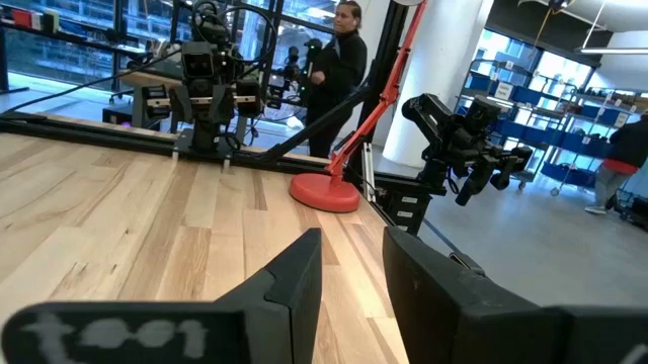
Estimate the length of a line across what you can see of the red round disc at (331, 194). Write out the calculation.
True span: about 14.2 cm
Opposite edges: (290, 182), (358, 202)
Span in pixels = sqrt((358 - 290)^2 + (202 - 182)^2) = 71 px
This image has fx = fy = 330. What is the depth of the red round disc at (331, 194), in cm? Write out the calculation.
Depth = focal length * true span / span in pixels = 330 * 14.2 / 71 = 66.0 cm
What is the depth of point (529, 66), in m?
4.656
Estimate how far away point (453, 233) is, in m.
2.960
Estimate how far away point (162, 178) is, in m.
0.594
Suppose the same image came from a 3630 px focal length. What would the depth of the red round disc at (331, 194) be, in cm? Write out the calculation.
Depth = focal length * true span / span in pixels = 3630 * 14.2 / 71 = 726.0 cm
